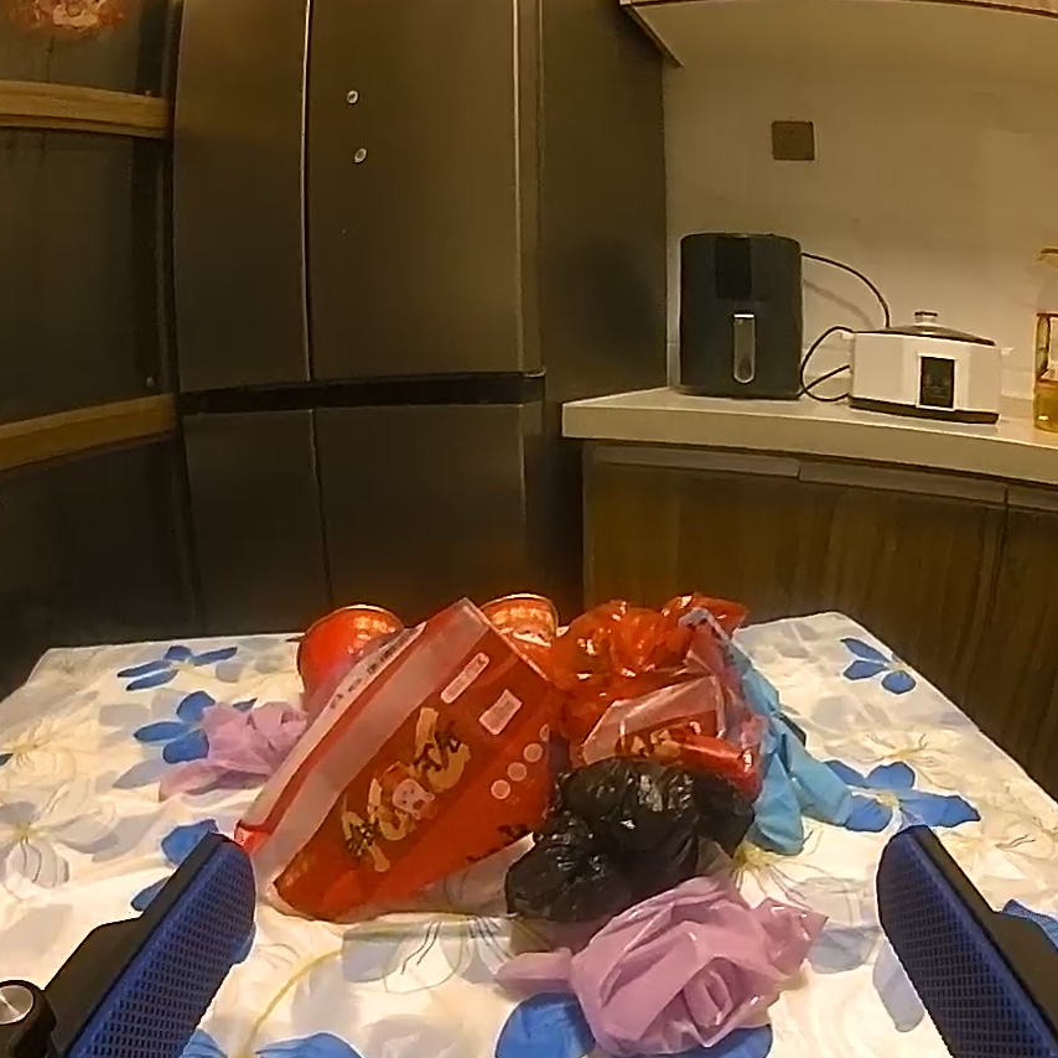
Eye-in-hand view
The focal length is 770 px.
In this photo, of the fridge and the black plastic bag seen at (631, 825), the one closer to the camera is the black plastic bag.
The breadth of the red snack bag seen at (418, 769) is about 9 cm.
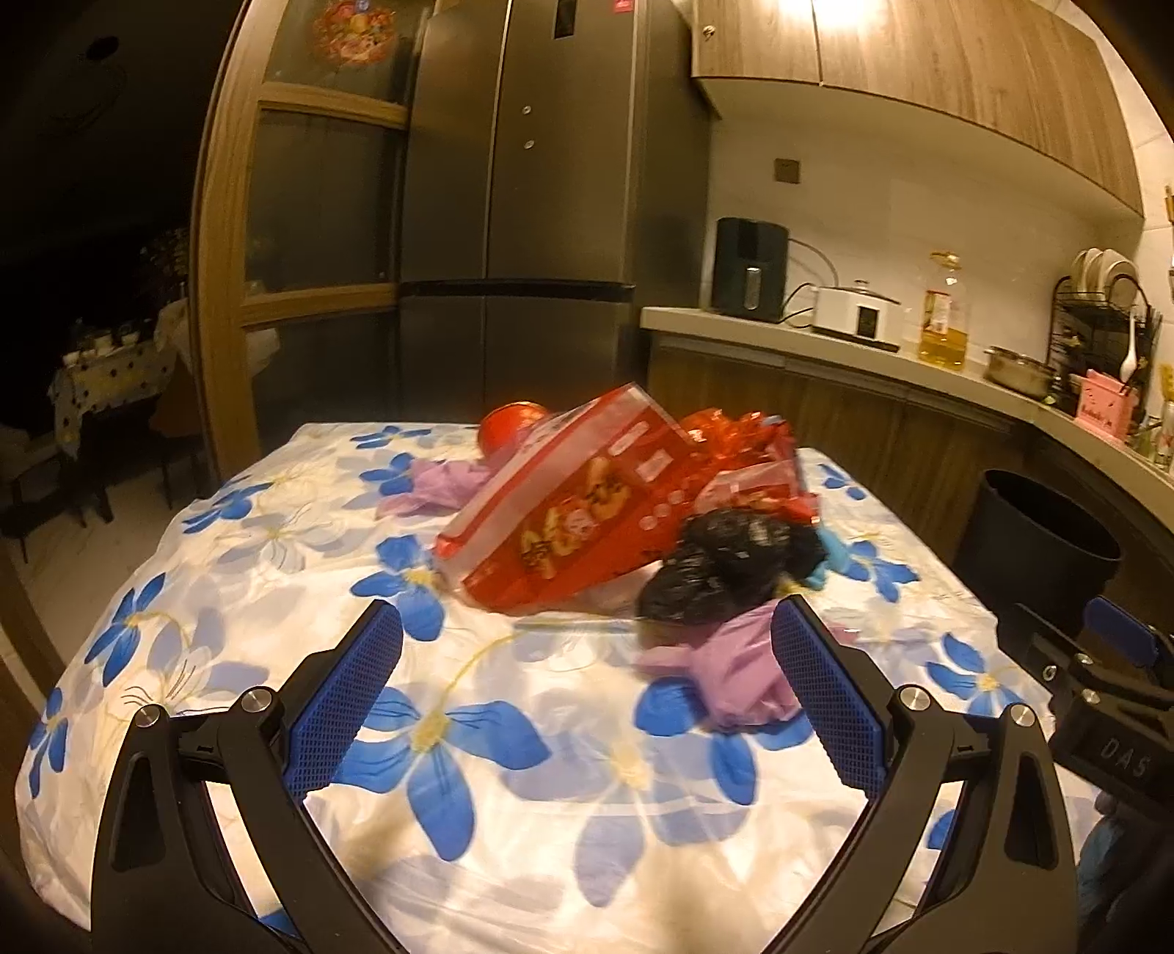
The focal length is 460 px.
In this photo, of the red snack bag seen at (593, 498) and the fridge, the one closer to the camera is the red snack bag.
